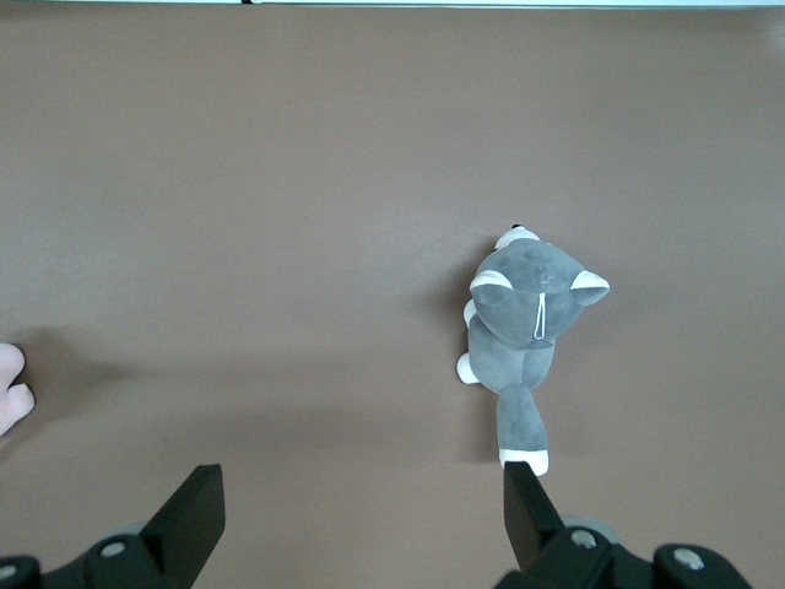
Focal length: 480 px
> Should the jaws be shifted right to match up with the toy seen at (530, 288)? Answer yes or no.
Yes.
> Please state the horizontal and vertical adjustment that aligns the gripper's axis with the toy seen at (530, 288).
14.6 cm to the right and 3.2 cm up.
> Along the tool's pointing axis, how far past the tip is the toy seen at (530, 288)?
About 30.8 cm.
